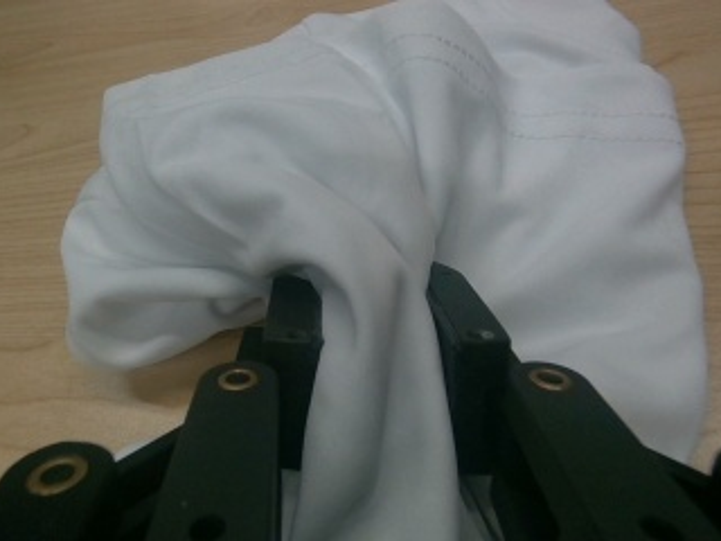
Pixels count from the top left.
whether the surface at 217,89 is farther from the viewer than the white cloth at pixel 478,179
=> yes
